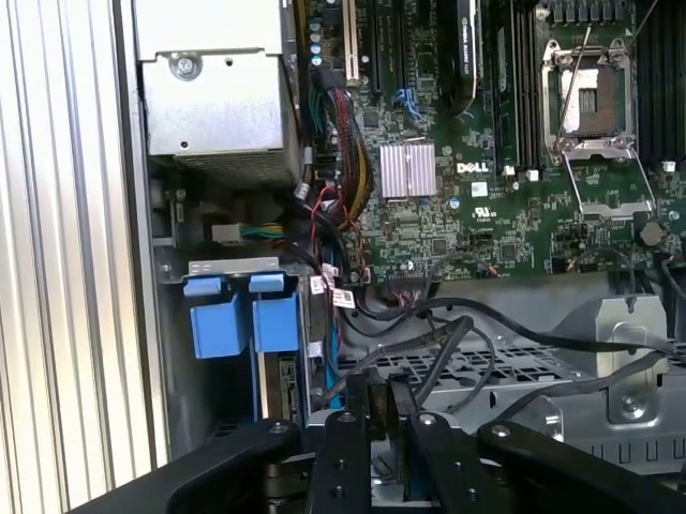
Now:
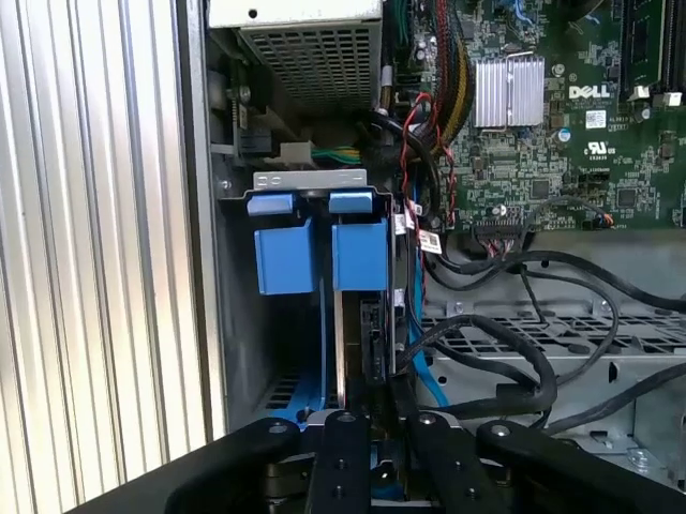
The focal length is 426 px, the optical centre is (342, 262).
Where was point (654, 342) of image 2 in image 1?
[528, 371]
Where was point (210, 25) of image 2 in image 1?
[151, 153]
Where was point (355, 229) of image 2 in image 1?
[271, 304]
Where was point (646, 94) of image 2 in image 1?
[512, 172]
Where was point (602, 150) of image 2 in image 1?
[486, 214]
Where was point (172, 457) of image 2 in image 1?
hidden
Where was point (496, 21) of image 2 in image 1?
[396, 112]
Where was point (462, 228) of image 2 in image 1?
[377, 281]
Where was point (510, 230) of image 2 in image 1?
[417, 282]
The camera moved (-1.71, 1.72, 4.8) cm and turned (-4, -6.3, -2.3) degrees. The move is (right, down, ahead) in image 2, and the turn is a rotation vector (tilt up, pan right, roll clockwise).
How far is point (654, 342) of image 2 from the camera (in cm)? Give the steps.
In image 1: (528, 371)
Lens distortion: small
With the camera's turn undone = (528, 371) rotated by (4, 6.3, 2.3) degrees = (579, 354)
Shift in x = 579 − 654 = -75 px
Pixels from centre = 579 − 342 = 237 px
Depth = (focal length × move right − pixels from centre × move ahead) / shift = (426 × (-1.71) − 237 × 4.8) / (-75) = (-728.46 − 1137.6) / (-75) = -1866.06 / (-75) = 24.9 cm
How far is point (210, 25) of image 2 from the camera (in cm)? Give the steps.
In image 1: (151, 153)
Lens distortion: small
With the camera's turn undone = (151, 153) rotated by (4, 6.3, 2.3) degrees = (206, 119)
Shift in y = 119 − 25 = 94 px
Pixels from centre = 119 − 262 = -143 px
Depth = (focal length × move down − pixels from centre × move ahead) / shift = (426 × 1.72 − (-143) × 4.8) / 94 = (732.72 − (-686.4)) / 94 = 1419.12 / 94 = 15.1 cm
